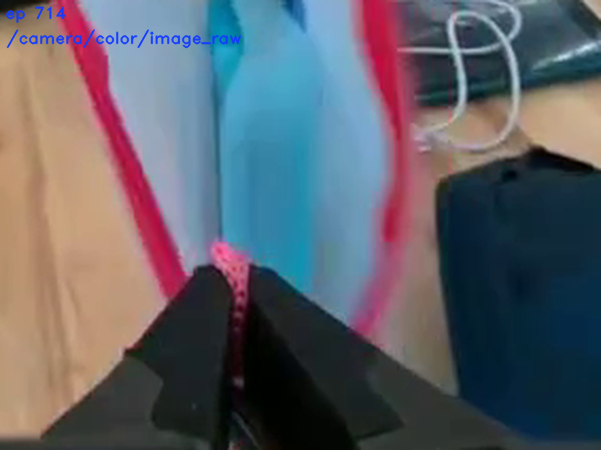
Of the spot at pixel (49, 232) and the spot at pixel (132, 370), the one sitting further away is the spot at pixel (49, 232).
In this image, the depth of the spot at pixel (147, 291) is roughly 33.9 cm.
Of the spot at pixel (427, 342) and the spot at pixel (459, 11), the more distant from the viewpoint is the spot at pixel (459, 11).
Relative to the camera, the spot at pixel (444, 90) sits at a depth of 41.7 cm.
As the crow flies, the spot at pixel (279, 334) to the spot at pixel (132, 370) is 2.0 cm.
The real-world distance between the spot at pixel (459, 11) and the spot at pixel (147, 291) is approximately 27.5 cm.
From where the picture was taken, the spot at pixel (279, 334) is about 8.3 cm away.
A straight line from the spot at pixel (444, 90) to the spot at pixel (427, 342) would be 16.2 cm long.
